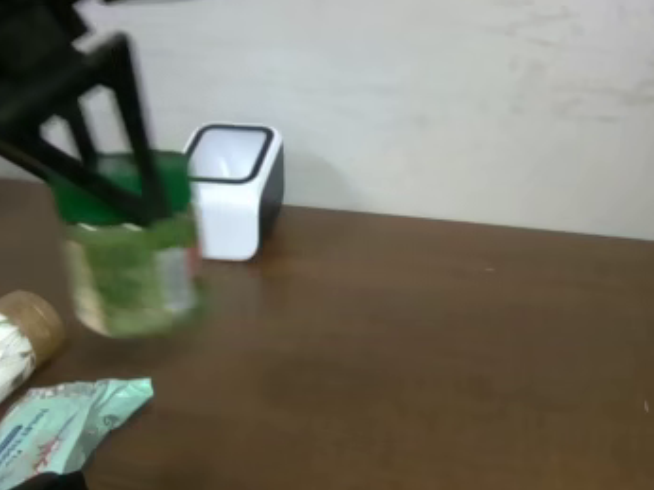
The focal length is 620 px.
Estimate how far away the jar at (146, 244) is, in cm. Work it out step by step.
Actual span ≈ 6.2 cm
Edges: (67, 259), (197, 235)
Span in pixels = √((197 − 67)² + (259 − 235)²) = 132 px
Distance = focal length × actual span / span in pixels = 620 × 6.2 / 132 = 29.1 cm
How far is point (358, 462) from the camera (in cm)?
33.5
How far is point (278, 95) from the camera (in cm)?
60.5
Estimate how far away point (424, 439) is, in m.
0.353
